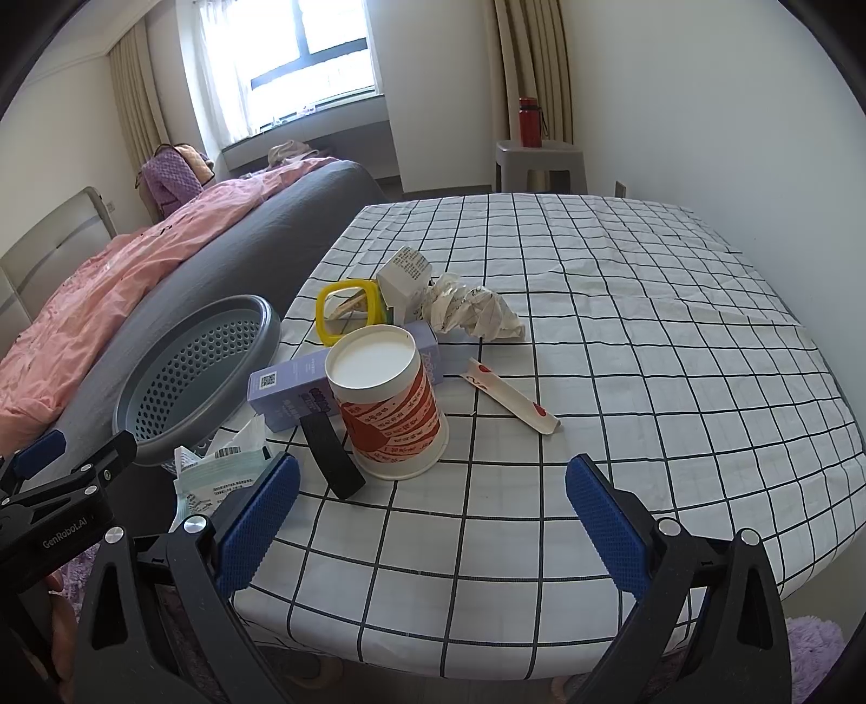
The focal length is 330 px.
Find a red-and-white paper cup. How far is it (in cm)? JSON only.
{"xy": [387, 401], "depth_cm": 17.1}
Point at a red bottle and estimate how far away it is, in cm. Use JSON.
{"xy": [531, 122], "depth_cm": 86.7}
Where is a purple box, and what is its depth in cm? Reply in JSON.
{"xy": [293, 385], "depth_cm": 22.6}
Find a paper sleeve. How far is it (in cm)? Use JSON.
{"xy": [512, 398], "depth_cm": 23.4}
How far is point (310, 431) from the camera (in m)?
0.205
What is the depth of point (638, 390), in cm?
22.8
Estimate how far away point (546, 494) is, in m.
0.187
